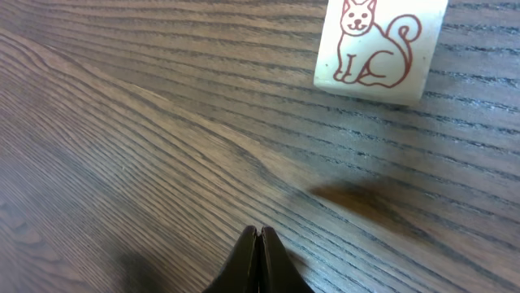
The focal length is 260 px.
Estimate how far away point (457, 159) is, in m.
0.092
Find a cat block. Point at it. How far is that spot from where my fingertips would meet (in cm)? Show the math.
Where the fingertips would meet: pixel (257, 242), depth ≈ 9.5 cm
Cat block: pixel (379, 35), depth ≈ 7.2 cm
Ahead = object depth − fingertip depth = 7.2 − 9.5 = -2.3 cm
Right of the fingertips ≈ 3.4 cm
Down from the fingertips ≈ -6.5 cm
Total distance = √(ahead² + right² + down²) = √((-2.3)² + 3.4² + (-6.5)²) = 7.7 cm
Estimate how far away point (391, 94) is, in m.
0.072
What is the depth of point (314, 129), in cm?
11.3
